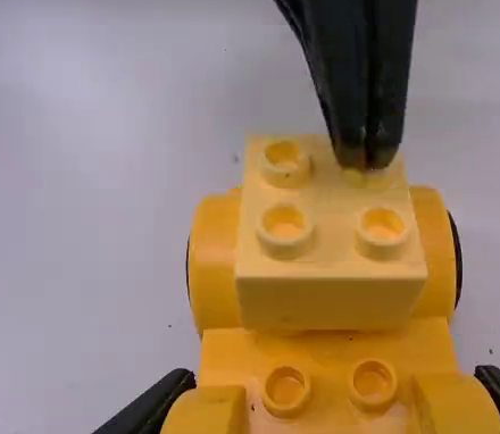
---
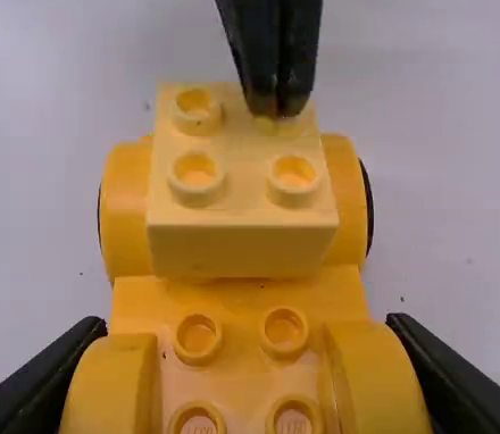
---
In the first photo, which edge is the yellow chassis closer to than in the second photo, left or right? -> Right
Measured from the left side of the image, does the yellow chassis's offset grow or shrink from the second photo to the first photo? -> Grow
